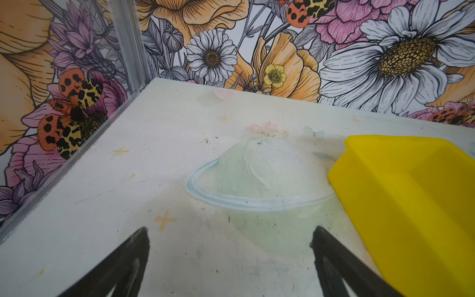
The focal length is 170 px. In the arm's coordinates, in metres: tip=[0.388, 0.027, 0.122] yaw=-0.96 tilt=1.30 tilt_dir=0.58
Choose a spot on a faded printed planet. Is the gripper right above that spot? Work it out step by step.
Faded printed planet: pixel (259, 180)
Spot straight below the gripper: (219, 285)
Offset right in the image ~ 0.057 m
Offset up in the image ~ 0.122 m
Image right, in the arm's axes = (cos(yaw), sin(yaw)) = (cos(-0.96), sin(-0.96)) = (0.574, -0.819)
Image up, in the arm's axes = (-sin(yaw), cos(yaw)) = (0.819, 0.574)
Move = offset right * image right + offset up * image up = 0.057 * (0.574, -0.819) + 0.122 * (0.819, 0.574) = (0.133, 0.023) m
Target = tip + move = (0.388, 0.027) + (0.133, 0.023) = (0.521, 0.050) m
Length of the move = sqrt(0.133**2 + 0.023**2) = 0.135 m
Lined up (within 0.02 m)? 0.135 >= 0.02, so no
